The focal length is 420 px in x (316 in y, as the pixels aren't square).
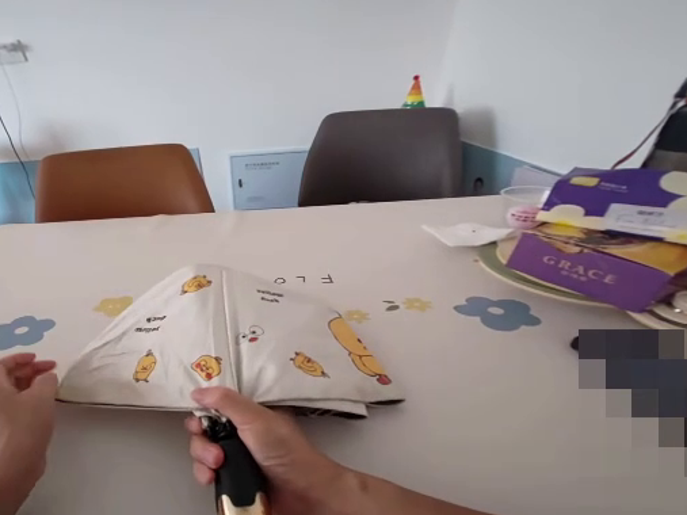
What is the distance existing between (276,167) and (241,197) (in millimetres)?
240

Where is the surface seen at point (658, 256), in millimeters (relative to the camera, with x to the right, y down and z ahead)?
(293, 0, 532)

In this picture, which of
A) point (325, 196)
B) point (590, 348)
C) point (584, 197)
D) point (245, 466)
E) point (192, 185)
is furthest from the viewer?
point (325, 196)

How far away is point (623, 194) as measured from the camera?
536mm

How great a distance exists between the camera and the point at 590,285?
1.741 ft

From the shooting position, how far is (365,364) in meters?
0.400

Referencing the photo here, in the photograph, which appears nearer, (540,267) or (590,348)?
(590,348)

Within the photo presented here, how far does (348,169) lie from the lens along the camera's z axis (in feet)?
4.480

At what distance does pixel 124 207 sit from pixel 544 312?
2.869ft

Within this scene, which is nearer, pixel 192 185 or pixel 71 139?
pixel 192 185

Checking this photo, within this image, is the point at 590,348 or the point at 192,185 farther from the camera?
the point at 192,185

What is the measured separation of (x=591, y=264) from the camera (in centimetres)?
52.3

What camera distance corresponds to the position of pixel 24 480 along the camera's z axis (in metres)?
0.220

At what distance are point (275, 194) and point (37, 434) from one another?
1730mm

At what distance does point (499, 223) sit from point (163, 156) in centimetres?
73.9

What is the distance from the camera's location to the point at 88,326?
43.5cm

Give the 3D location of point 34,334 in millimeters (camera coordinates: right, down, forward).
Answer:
(-356, 120, 411)

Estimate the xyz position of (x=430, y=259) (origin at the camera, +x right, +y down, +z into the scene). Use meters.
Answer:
(0.111, 0.004, 0.653)

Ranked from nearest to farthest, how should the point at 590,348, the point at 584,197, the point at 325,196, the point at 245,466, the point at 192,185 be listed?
the point at 245,466, the point at 590,348, the point at 584,197, the point at 192,185, the point at 325,196

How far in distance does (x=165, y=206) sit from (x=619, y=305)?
0.863 metres

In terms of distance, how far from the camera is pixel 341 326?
0.435 metres

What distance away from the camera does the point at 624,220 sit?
0.536 meters

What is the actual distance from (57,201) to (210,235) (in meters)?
0.516
